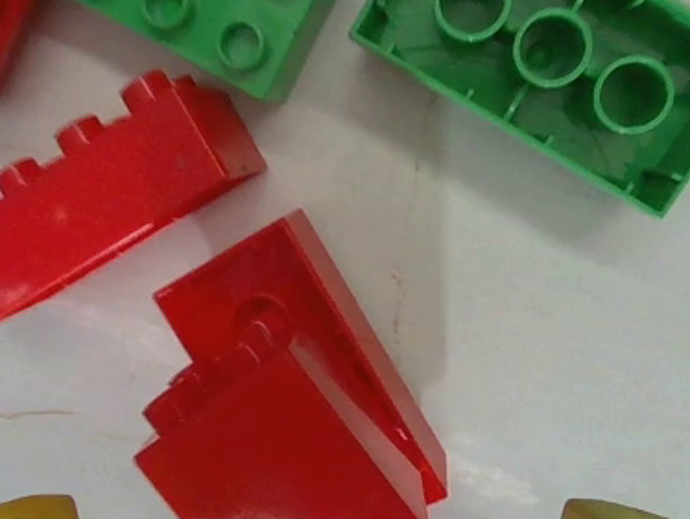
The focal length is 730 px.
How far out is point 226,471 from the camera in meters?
0.112

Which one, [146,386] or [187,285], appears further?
[146,386]

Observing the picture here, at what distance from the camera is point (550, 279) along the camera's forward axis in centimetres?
15.4

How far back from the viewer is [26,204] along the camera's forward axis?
0.133m

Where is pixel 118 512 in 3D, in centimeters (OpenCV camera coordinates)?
(-5.7, 6.3, 17.8)

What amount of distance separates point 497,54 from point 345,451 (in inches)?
3.01

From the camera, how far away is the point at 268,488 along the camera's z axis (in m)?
0.112

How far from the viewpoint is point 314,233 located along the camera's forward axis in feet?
0.499

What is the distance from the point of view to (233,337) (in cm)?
14.2

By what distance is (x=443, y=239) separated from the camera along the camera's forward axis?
15.6cm

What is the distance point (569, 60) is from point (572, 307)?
0.052 m

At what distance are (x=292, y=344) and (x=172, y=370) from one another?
6.6cm

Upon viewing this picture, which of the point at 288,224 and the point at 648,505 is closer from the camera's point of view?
the point at 288,224

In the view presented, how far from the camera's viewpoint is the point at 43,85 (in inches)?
6.31

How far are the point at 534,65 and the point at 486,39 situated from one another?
1.1cm

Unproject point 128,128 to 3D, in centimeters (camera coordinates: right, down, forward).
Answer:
(-3.9, -2.3, 12.8)

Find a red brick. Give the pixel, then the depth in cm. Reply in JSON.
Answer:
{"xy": [286, 484], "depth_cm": 11.1}
